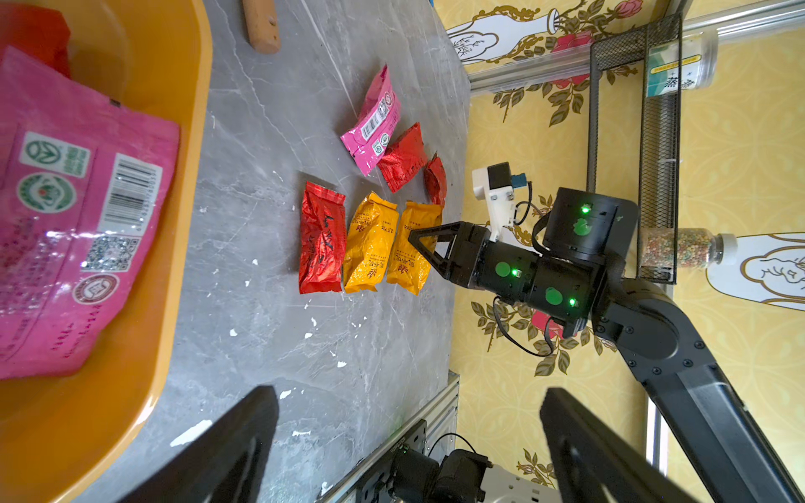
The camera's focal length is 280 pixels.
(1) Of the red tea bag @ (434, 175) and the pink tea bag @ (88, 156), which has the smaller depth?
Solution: the pink tea bag
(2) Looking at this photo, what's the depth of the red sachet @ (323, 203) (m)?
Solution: 0.279 m
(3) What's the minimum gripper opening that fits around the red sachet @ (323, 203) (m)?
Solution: 0.044 m
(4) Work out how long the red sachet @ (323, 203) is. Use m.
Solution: 0.098 m
